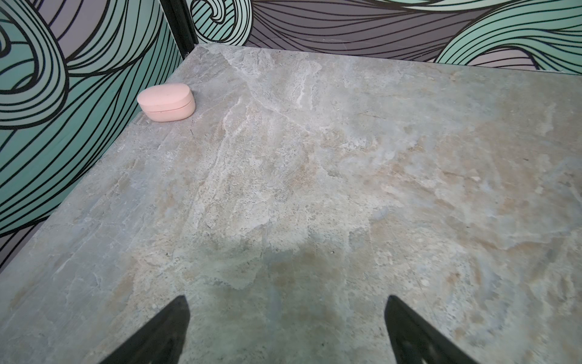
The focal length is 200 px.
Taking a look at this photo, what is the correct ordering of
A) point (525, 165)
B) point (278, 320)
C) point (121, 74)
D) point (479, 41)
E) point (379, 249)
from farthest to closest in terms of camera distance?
point (479, 41) → point (121, 74) → point (525, 165) → point (379, 249) → point (278, 320)

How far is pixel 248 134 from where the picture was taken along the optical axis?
0.790ft

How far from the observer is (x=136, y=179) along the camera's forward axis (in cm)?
20.8

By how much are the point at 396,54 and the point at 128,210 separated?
44.9 centimetres

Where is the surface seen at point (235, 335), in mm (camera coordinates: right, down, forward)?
(-35, 95, 138)

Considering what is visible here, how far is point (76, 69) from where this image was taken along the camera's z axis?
232 millimetres

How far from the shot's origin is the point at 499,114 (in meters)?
0.254

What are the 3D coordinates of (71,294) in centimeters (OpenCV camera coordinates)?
(-16.4, 7.6, 15.4)

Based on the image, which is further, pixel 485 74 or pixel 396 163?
pixel 485 74

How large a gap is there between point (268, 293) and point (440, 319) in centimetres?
12.1

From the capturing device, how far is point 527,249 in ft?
0.542

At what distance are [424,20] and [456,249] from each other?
34.0cm

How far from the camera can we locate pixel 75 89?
232mm

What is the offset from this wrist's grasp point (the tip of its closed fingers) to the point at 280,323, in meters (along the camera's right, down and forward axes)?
(-0.005, 0.039, 0.046)

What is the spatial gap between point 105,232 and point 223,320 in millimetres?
131

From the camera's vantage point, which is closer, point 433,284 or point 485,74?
point 433,284

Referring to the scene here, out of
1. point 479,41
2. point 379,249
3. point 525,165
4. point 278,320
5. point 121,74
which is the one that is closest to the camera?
point 278,320

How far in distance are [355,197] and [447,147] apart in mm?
127

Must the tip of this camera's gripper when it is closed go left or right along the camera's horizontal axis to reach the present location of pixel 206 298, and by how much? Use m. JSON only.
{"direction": "left", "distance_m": 0.059}

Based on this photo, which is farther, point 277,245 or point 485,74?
point 485,74

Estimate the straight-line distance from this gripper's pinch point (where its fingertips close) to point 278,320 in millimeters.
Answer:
60

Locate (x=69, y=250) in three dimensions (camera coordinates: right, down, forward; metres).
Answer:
(-0.183, 0.050, 0.171)

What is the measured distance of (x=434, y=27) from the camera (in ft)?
1.064

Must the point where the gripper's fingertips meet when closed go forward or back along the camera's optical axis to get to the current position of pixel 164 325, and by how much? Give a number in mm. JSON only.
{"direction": "back", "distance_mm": 20}

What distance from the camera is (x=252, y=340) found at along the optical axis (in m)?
0.136

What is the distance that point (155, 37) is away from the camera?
1.099 ft
